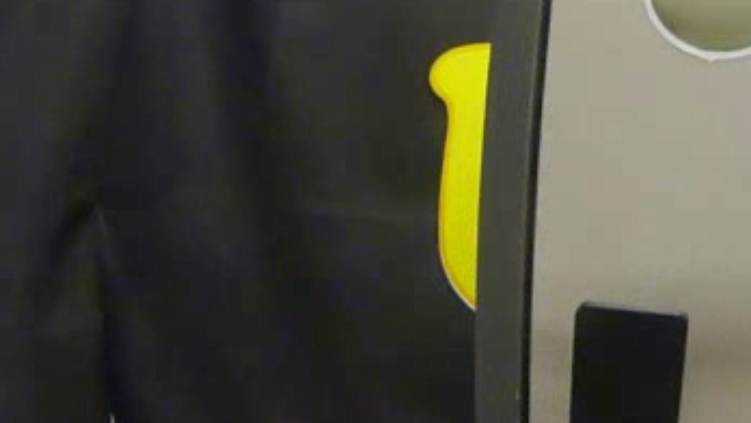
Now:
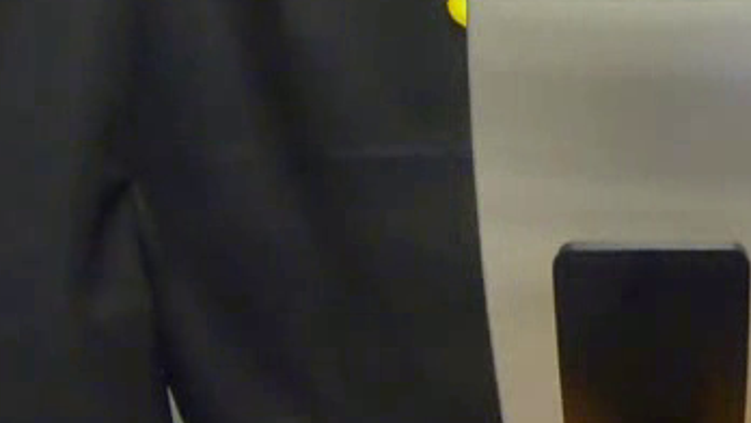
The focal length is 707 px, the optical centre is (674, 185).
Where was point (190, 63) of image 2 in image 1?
[171, 98]
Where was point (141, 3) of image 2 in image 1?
[129, 30]
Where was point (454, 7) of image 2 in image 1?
[437, 85]
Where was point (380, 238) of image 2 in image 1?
[336, 292]
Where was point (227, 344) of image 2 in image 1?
[174, 375]
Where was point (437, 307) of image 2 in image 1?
[384, 363]
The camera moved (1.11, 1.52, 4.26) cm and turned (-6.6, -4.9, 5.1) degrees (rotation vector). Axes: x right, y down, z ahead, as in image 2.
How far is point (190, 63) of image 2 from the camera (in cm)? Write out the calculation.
Match in image 1: (171, 98)
Lens distortion: too large to triangulate
Estimated depth ~ 67.2 cm
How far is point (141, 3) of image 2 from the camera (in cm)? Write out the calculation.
Match in image 1: (129, 30)
Lens distortion: too large to triangulate
Estimated depth ~ 66.7 cm
